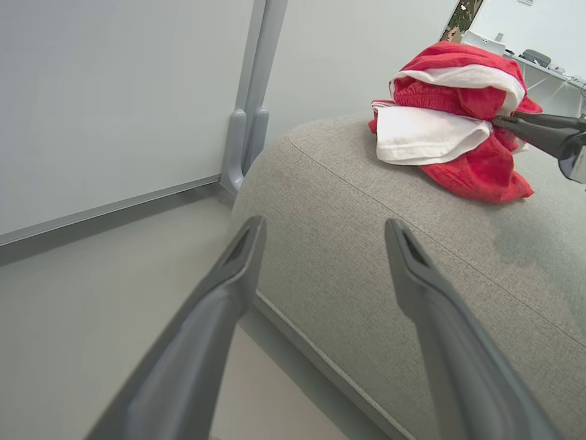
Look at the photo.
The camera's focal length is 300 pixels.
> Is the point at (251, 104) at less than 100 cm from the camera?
Yes
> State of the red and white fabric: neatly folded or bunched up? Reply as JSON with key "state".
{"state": "bunched up"}
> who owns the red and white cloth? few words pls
Can't tell from the photo.
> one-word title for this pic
Laundry
